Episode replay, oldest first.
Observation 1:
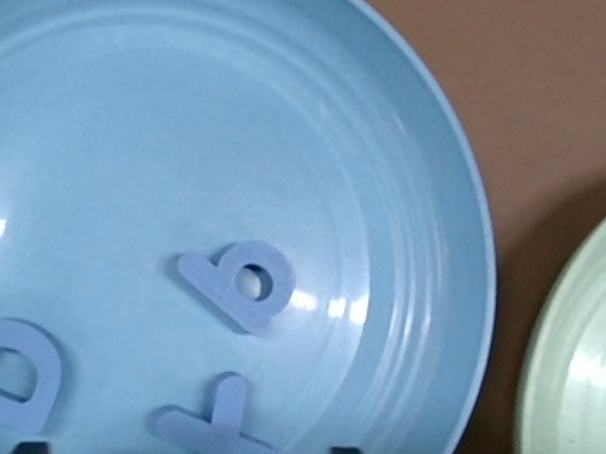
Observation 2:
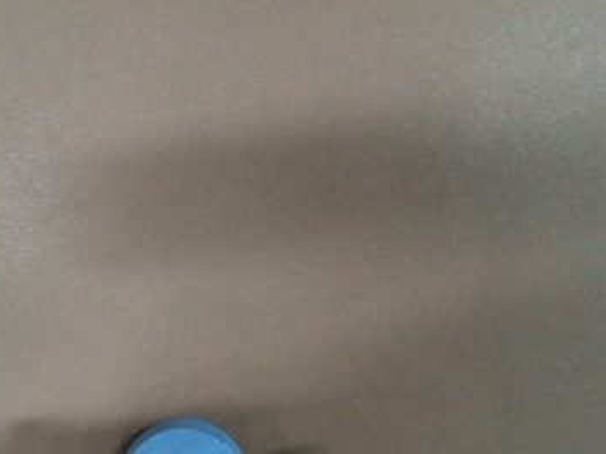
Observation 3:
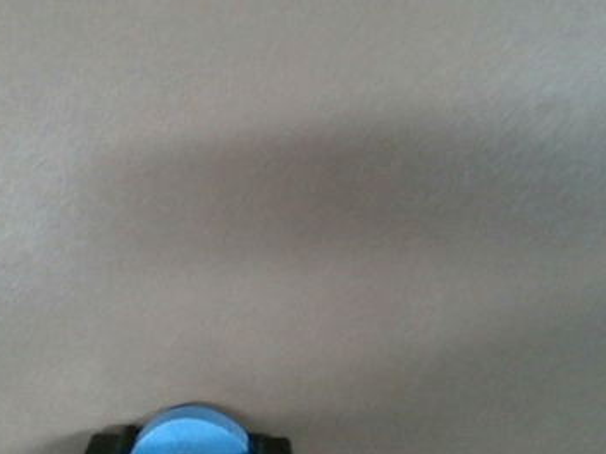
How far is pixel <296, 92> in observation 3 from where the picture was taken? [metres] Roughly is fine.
It's about 0.16 m away.

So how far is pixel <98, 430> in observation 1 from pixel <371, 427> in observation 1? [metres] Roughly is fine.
Estimated: 0.08 m.

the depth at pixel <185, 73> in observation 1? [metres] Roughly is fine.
It's 0.21 m away.

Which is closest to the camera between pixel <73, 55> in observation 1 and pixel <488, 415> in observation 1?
I'd say pixel <73, 55> in observation 1.

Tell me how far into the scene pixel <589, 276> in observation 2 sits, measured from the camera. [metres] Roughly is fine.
It's about 0.18 m away.

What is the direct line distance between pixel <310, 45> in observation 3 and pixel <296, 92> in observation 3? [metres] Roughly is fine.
Close to 0.01 m.

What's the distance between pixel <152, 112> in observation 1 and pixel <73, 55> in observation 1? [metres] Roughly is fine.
It's about 0.03 m.

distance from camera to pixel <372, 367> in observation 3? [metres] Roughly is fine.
It's 0.16 m away.

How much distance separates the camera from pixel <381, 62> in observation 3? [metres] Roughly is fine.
Around 0.16 m.

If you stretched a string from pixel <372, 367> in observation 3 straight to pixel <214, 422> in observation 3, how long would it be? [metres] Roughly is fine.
About 0.04 m apart.

